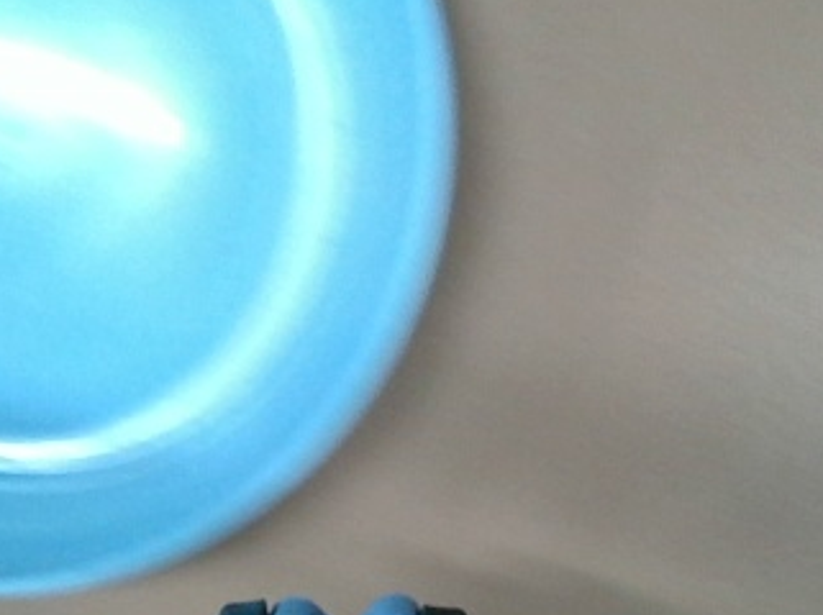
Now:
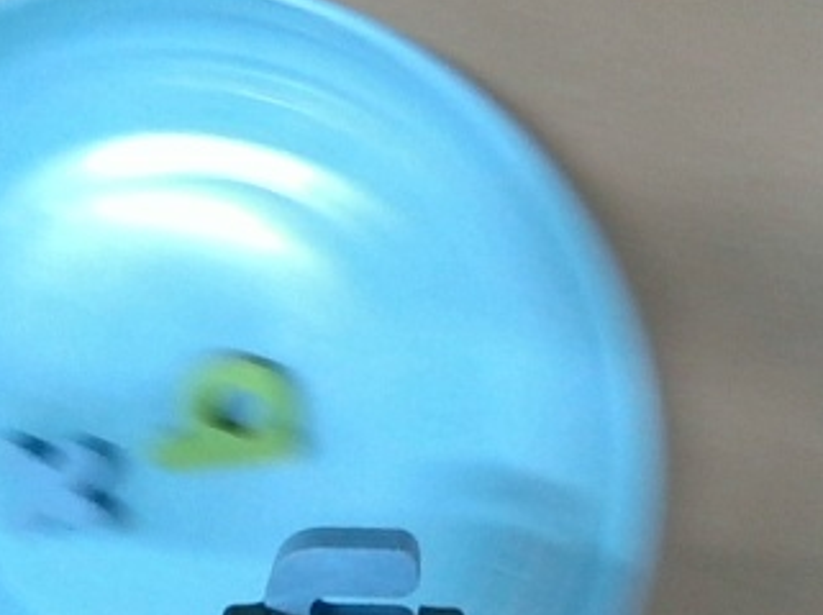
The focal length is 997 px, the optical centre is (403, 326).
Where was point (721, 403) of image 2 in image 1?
[526, 139]
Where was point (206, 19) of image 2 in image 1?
out of view
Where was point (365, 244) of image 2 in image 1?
out of view
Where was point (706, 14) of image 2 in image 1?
out of view
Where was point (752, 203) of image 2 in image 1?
out of view
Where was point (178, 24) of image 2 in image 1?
out of view
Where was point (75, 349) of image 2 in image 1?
out of view
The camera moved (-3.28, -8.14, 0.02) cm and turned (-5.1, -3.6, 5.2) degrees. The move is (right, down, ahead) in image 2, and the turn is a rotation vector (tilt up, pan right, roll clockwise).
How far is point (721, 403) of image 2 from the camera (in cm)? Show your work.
Match in image 1: (526, 139)
Lens distortion: small
With the camera's turn undone = (526, 139) rotated by (5.1, 3.6, -5.2) degrees = (571, 29)
Parallax in y = 29 - 403 = -374 px
Pixels from centre = 29 - 326 = -297 px
Depth = (focal length * move down - pixels from centre * move ahead) / parallax = (997 * (-8.14) - (-297) * 0.02) / (-374) = (-8115.58 - (-5.94)) / (-374) = -8109.64 / (-374) = 21.7 cm
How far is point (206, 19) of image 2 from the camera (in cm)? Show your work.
Match in image 1: out of view, so can't triangulate
Depth ≈ 19.4 cm
